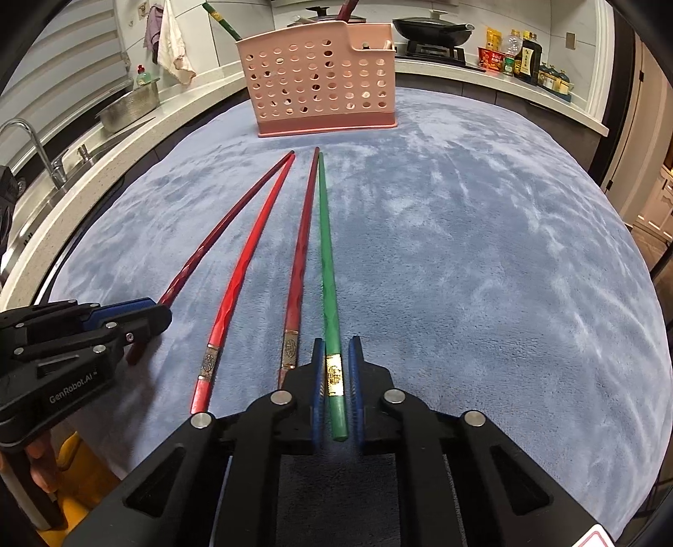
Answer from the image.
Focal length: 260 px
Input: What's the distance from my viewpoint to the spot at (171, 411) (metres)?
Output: 0.107 m.
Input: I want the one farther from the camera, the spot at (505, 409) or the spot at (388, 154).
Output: The spot at (388, 154).
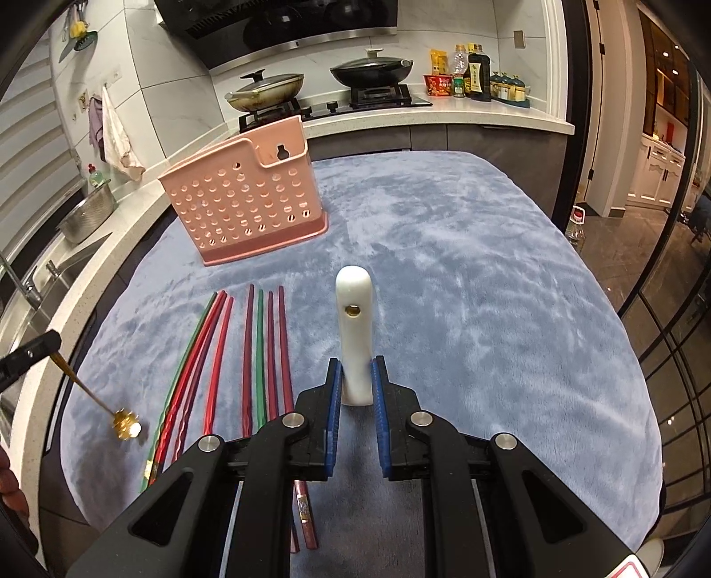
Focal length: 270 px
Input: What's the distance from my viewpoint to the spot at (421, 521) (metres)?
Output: 0.123 m.
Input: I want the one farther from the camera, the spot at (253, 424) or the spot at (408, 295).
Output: The spot at (408, 295).
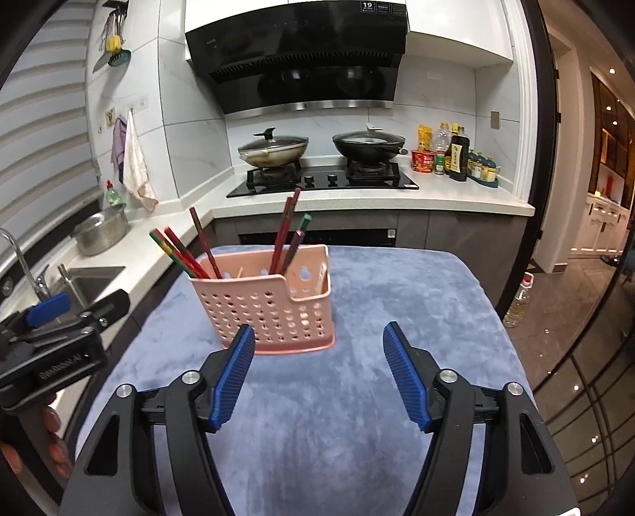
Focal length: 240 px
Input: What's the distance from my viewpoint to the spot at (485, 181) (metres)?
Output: 0.949 m.
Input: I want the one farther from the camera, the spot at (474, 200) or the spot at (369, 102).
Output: The spot at (369, 102).
